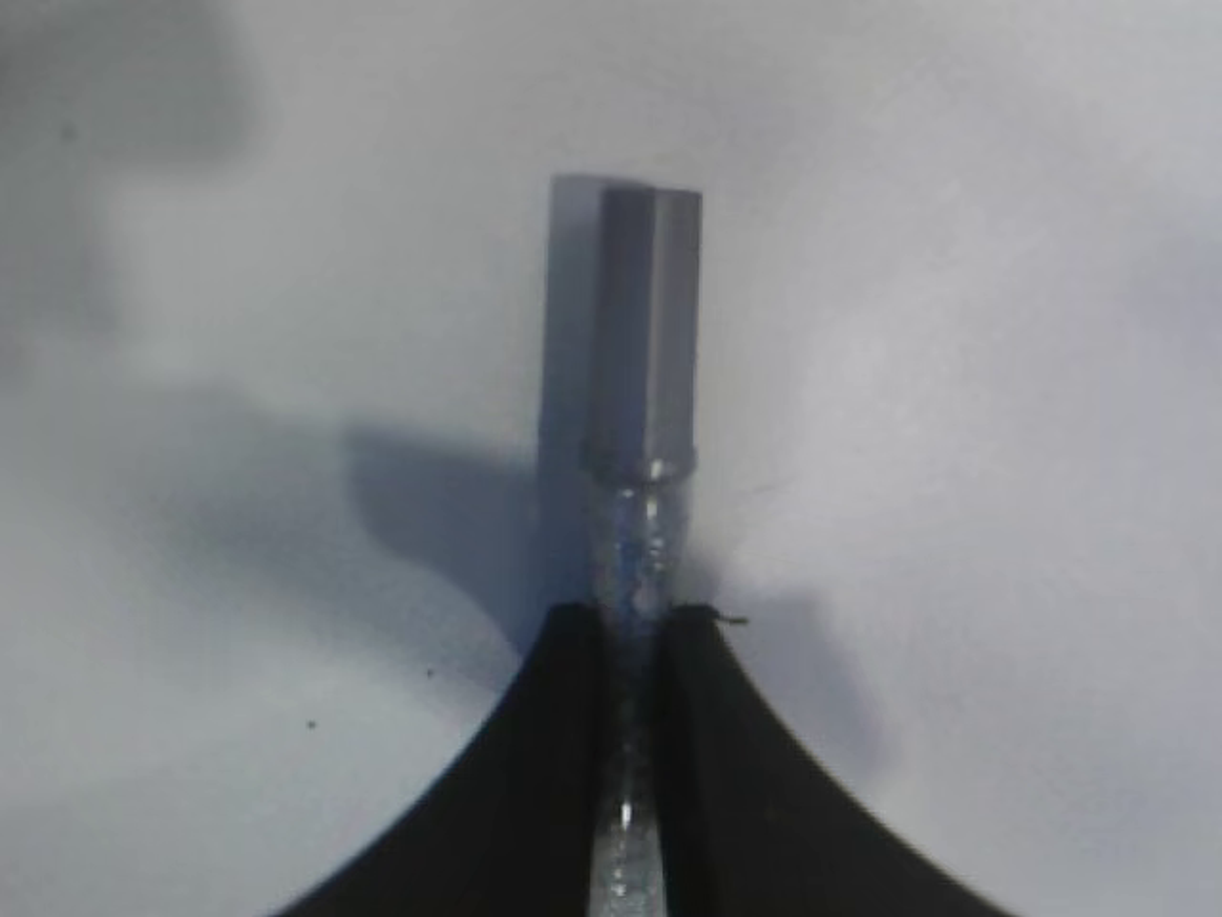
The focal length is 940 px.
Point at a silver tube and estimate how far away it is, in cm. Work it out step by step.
Location: (638, 453)
Endpoints: (592, 550), (680, 552)
Span in the image = √((680 - 592)² + (552 - 550)²) = 88 px
True span ≈ 1.1 cm
Distance = focal length × true span / span in the image = 940 × 1.1 / 88 = 11.8 cm
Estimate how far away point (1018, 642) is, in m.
0.13
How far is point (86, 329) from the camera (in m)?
0.11
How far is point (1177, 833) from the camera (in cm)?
13.9
